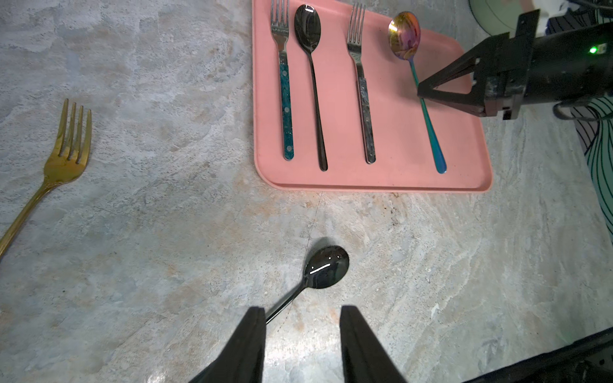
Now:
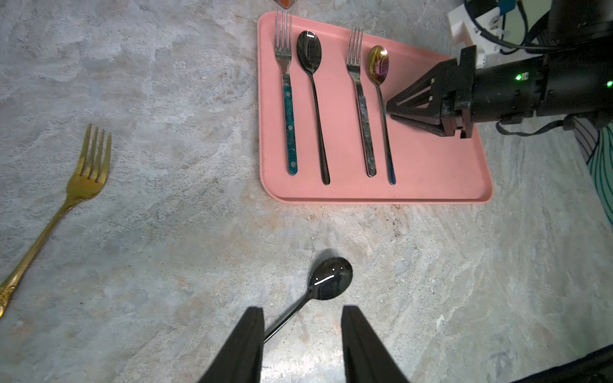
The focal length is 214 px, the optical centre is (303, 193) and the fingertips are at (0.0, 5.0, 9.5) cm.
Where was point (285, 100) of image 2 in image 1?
[282, 80]
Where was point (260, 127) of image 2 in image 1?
[254, 108]
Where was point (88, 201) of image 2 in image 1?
[68, 184]
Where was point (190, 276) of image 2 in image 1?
[181, 264]
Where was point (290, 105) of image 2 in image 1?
[287, 86]
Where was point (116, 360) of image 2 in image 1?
[103, 349]
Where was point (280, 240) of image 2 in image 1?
[275, 228]
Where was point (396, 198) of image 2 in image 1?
[395, 186]
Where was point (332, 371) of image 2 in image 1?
[326, 359]
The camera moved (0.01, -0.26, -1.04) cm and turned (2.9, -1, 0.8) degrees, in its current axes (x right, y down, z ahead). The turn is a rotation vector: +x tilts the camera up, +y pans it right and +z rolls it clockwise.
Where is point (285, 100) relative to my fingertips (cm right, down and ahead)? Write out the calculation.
Same point in image 1: (282, 80)
Lens distortion: small
With the camera's turn undone = (282, 80) rotated by (-2.9, 1, -0.8) degrees = (285, 94)
Parallax in y = 94 - 100 = -6 px, too small to triangulate
Depth: about 28.3 cm
Right of the camera: about -2.3 cm
Down from the camera: about -11.6 cm
Offset = (right, down, depth) - fingertips = (-2.3, -11.6, 28.3) - (0.0, 5.0, 9.5) = (-2.3, -16.6, 18.8) cm
If I closed now, would that point be between the fingertips? no
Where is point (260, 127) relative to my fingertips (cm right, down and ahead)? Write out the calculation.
Same point in image 1: (254, 108)
Lens distortion: small
With the camera's turn undone = (254, 108) rotated by (-2.9, 1, -0.8) degrees = (258, 121)
Parallax in y = 121 - 127 = -6 px, too small to triangulate
Depth: about 26.3 cm
Right of the camera: about -5.3 cm
Down from the camera: about -7.6 cm
Offset = (right, down, depth) - fingertips = (-5.3, -7.6, 26.3) - (0.0, 5.0, 9.5) = (-5.3, -12.6, 16.8) cm
If I closed now, would that point be between the fingertips? no
